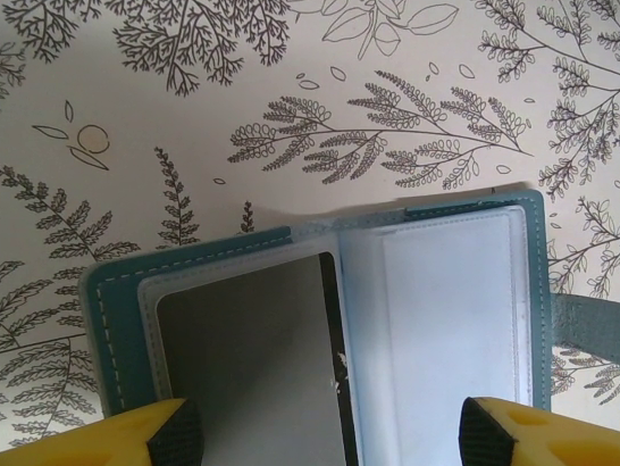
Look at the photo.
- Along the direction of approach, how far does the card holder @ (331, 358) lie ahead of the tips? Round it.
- Approximately 3 cm.
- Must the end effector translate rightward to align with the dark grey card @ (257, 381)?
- No.
